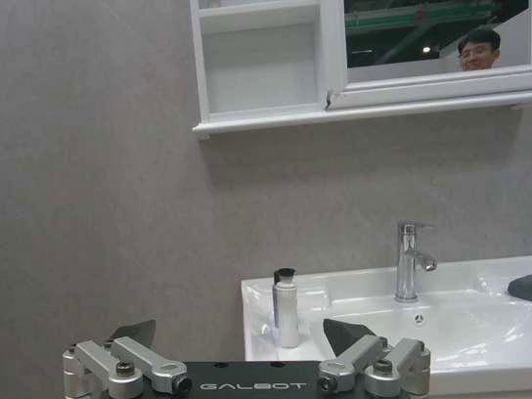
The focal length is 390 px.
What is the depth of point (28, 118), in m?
0.915
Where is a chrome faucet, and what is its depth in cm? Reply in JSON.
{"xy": [409, 256], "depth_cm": 85.2}
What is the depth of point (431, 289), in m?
0.915
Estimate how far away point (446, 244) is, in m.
0.929
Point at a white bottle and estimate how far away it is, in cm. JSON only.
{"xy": [285, 288], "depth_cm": 67.8}
